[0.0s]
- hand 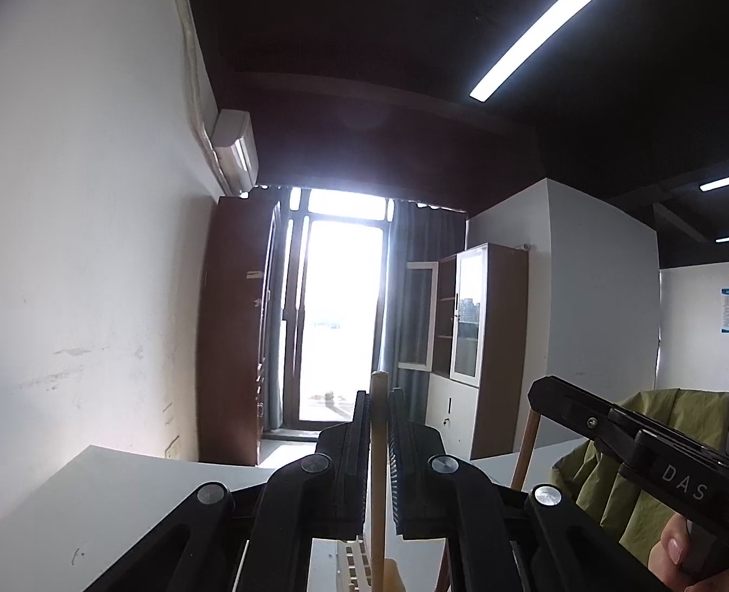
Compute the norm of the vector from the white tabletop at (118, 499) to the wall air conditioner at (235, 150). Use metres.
1.99
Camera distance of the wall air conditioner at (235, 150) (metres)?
1.89
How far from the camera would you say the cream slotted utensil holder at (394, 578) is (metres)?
0.29
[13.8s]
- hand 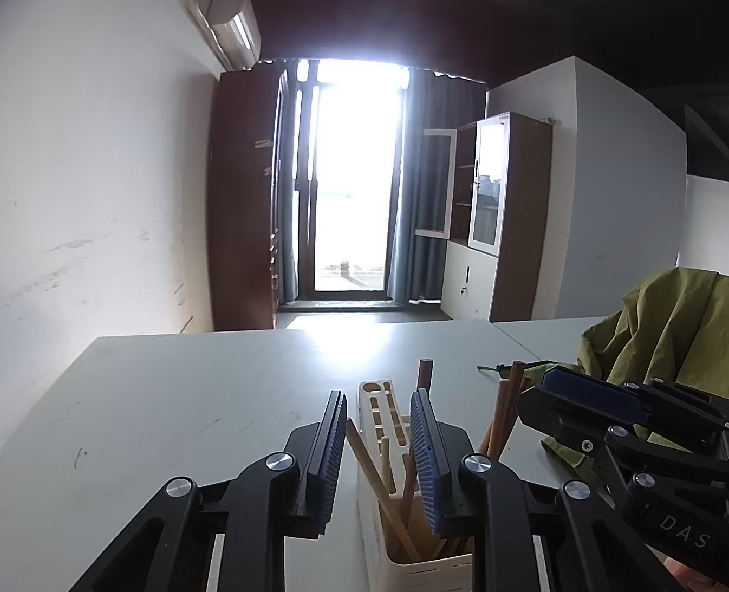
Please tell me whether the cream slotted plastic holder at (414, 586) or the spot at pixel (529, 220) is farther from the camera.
spot at pixel (529, 220)
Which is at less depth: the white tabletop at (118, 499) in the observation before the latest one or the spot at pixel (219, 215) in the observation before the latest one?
white tabletop at (118, 499) in the observation before the latest one
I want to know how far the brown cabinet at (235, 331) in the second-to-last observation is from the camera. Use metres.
2.12
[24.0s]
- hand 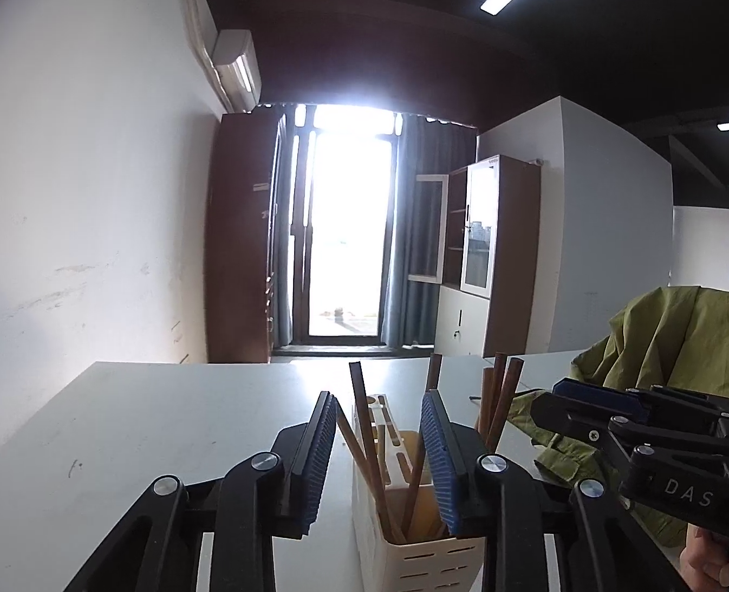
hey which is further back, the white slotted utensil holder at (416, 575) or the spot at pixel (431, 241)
spot at pixel (431, 241)
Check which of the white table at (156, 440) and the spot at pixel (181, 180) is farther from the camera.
spot at pixel (181, 180)
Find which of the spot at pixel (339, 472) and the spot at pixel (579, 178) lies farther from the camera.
spot at pixel (579, 178)
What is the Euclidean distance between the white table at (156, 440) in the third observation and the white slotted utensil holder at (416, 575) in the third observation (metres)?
0.50
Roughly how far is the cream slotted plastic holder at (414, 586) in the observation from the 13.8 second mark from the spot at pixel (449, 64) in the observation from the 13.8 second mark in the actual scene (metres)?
3.52
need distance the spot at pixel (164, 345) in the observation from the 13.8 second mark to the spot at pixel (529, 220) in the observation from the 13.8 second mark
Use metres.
2.32
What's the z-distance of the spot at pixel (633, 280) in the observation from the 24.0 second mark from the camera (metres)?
2.16
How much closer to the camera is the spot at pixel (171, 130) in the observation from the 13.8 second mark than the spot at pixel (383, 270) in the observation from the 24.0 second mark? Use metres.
2.12
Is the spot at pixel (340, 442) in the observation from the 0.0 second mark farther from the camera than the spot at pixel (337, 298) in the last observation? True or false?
false
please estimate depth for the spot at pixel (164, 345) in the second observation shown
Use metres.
0.72
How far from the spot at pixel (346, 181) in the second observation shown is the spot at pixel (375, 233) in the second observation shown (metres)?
0.60
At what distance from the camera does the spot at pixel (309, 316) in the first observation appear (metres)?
3.36
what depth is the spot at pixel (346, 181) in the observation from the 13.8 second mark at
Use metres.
3.16
